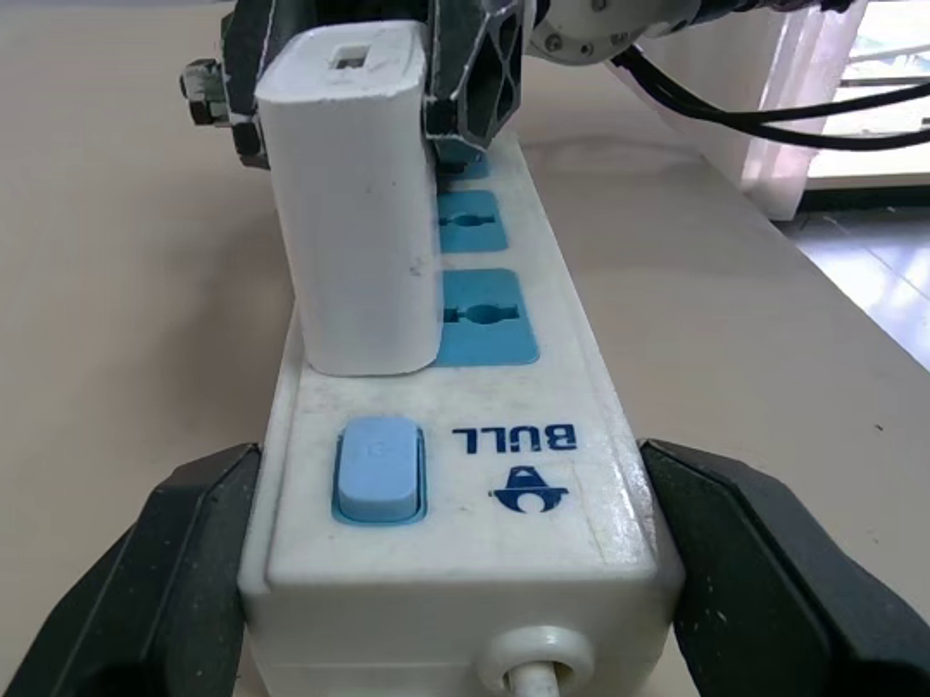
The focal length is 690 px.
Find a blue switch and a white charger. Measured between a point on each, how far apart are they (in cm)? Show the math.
Blue switch: at (377, 470), depth ~ 9.5 cm
White charger: at (356, 206), depth ~ 9.5 cm
Difference across the image ~ 3.7 cm
Depth difference = 9.5 - 9.5 = 0.0 cm
Straight-line distance = sqrt(difference across the image**2 + depth difference**2) = sqrt(3.7**2 + 0.0**2) = 3.7 cm
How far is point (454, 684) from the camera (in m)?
0.100
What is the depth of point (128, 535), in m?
0.074
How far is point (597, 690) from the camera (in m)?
0.100
